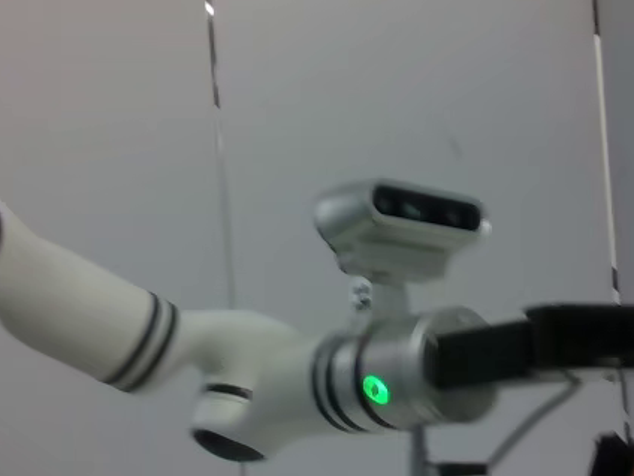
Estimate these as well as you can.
The distance from the camera to the spot at pixel x=618, y=27 comes out to 97 centimetres.
As far as I can tell, the spot at pixel x=580, y=50 is 99 centimetres from the camera.
The range from the camera to the spot at pixel x=577, y=105 is 99 centimetres.
Straight-line distance, the spot at pixel x=580, y=50 to the spot at pixel x=220, y=41: 39 centimetres.
